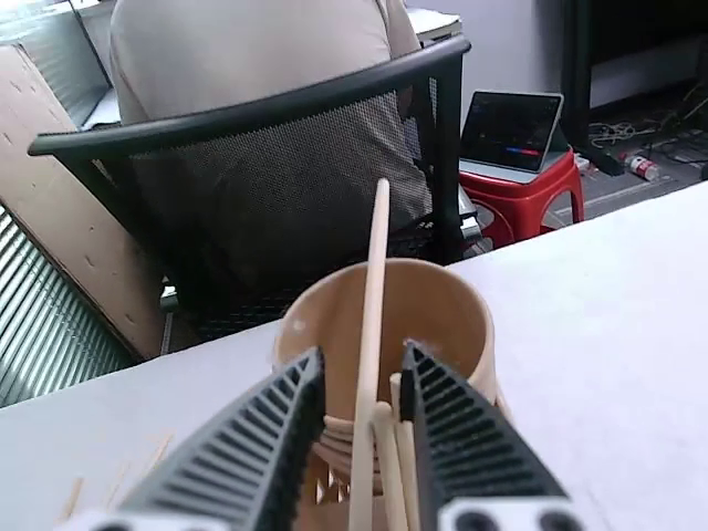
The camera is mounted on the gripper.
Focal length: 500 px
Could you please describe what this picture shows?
A gripper's two dark ridged fingers are around a thin wooden stick in front of a tan cup on a white table, with a person sitting in a dark mesh-backed chair behind it.
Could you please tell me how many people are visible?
One person
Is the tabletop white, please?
Yes, the tabletop is white.
which of the surface at 125,396 and the surface at 529,156 does the camera see from farther away
The surface at 529,156, I'd say.
